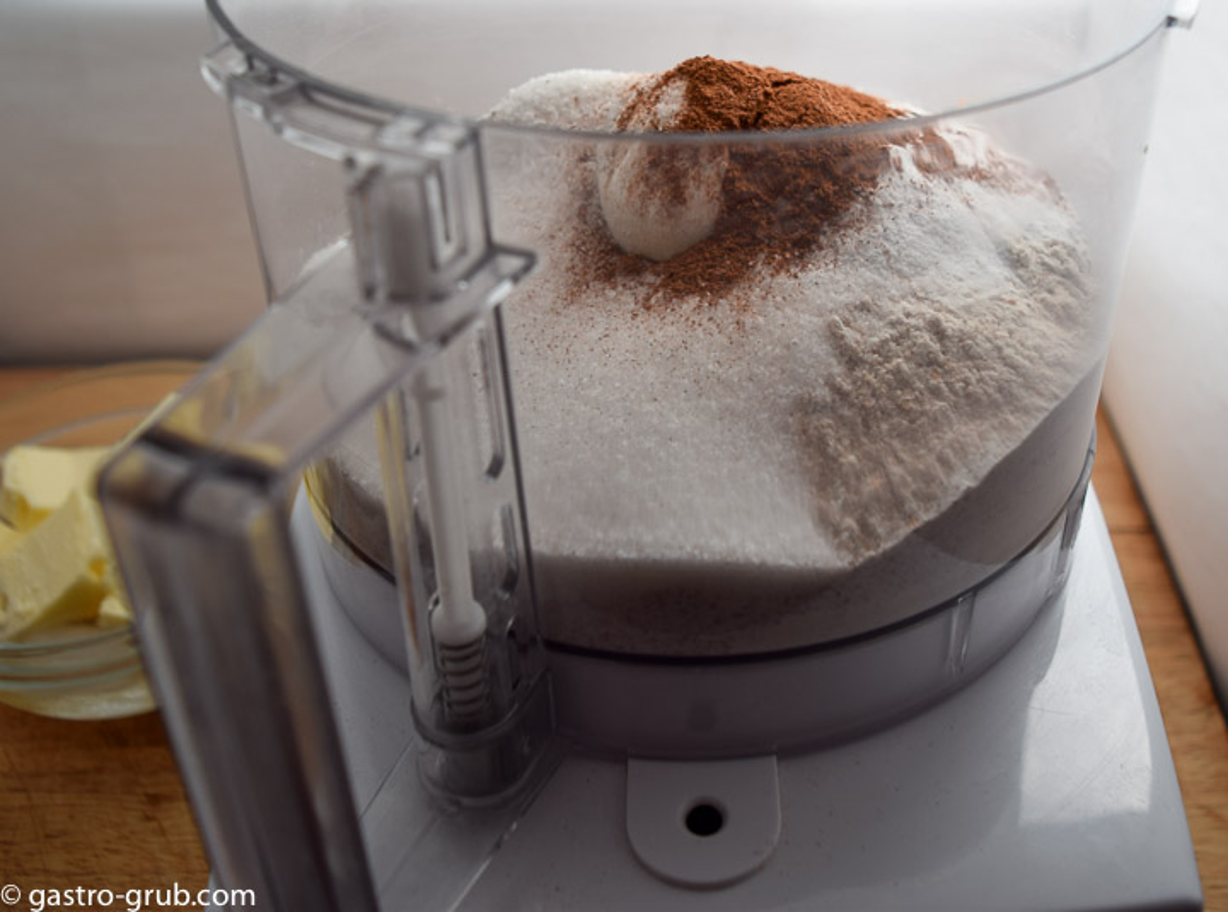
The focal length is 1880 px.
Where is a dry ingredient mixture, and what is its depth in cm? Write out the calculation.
Location: (776, 360)
Opposite edges: (505, 309), (1088, 411)
Span in the image = √((1088 - 505)² + (411 - 309)²) = 592 px
Actual span ≈ 13.5 cm
Distance = focal length × actual span / span in the image = 1880 × 13.5 / 592 = 42.9 cm
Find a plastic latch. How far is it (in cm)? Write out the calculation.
Location: (703, 819)
Opposite edges: (626, 819), (780, 817)
Span in the image = √((780 - 626)² + (819 - 817)²) = 154 px
Actual span ≈ 3.7 cm
Distance = focal length × actual span / span in the image = 1880 × 3.7 / 154 = 45.2 cm
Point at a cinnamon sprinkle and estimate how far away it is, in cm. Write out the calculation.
Location: (753, 176)
Opposite edges: (585, 271), (872, 98)
Span in the image = √((872 - 585)² + (271 - 98)²) = 335 px
Actual span ≈ 7.6 cm
Distance = focal length × actual span / span in the image = 1880 × 7.6 / 335 = 42.7 cm
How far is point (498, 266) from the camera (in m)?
0.366
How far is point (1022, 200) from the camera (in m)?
0.454
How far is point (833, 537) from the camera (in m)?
0.423
